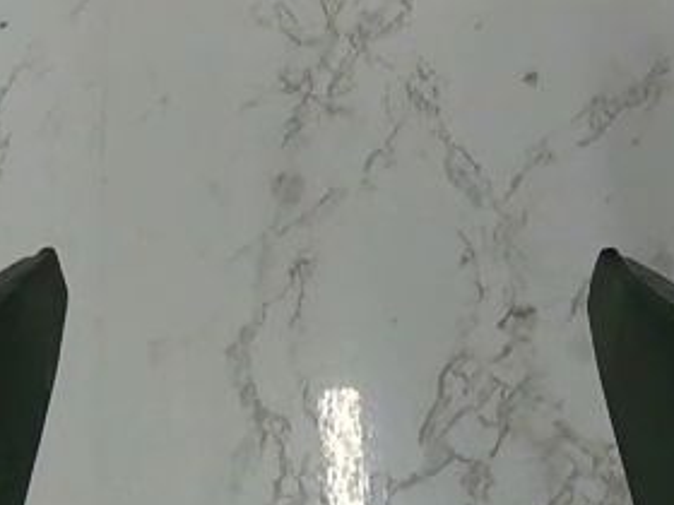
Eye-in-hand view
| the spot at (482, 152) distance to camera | 0.326 metres |
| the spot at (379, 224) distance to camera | 0.336 metres |
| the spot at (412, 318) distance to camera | 0.329 metres |
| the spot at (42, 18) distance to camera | 0.400 metres |
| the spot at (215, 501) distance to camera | 0.346 metres |
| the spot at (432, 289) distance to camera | 0.327 metres |
